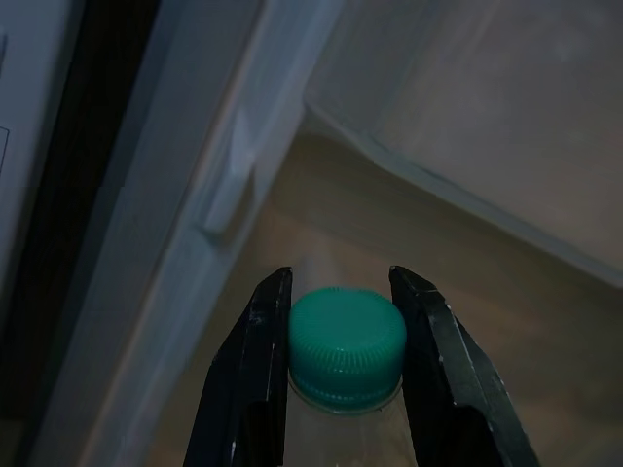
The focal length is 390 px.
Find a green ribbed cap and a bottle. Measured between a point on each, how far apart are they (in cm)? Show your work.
Green ribbed cap: at (347, 331), depth ~ 8.2 cm
Bottle: at (347, 413), depth ~ 8.2 cm
Offset in the image plane ~ 1.8 cm
Depth offset = 8.2 - 8.2 = 0.0 cm
Distance = sqrt(offset in the image plane**2 + depth offset**2) = sqrt(1.8**2 + 0.0**2) = 1.8 cm
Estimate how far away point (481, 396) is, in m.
0.066
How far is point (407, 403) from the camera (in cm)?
8.6
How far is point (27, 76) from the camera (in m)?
0.143
